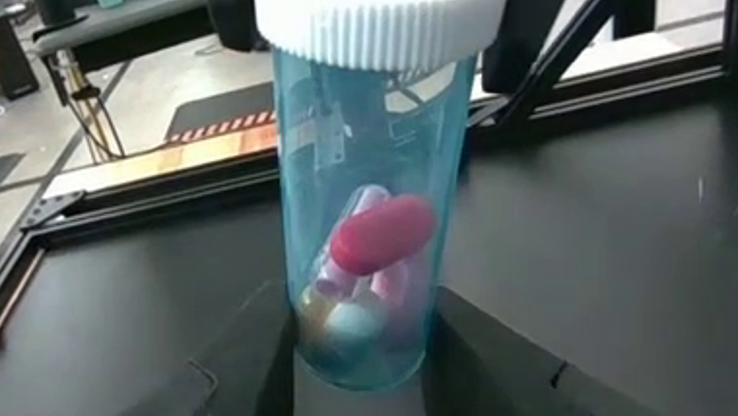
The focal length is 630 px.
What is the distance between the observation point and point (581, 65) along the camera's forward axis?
0.688 meters

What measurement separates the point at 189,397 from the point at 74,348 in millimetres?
510

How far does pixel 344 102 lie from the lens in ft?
0.233

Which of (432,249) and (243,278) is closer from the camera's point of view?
(432,249)

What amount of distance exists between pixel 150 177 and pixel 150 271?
0.507ft

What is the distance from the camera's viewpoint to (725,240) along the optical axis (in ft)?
1.546

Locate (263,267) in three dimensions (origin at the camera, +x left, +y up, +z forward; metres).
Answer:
(0.095, -0.052, 0.552)

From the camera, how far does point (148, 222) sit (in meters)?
0.661

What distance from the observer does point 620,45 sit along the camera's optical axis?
2.333 ft

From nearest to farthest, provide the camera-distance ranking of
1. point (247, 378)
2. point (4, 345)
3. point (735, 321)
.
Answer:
point (247, 378) → point (735, 321) → point (4, 345)

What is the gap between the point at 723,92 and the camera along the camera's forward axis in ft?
2.086

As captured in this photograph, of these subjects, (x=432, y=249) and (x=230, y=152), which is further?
(x=230, y=152)

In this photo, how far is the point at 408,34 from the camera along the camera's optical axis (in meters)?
0.064

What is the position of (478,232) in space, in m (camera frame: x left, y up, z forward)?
(-0.088, -0.020, 0.531)

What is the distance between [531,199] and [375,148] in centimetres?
50.0

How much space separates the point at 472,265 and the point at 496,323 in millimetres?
414

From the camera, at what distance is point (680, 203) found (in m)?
0.514

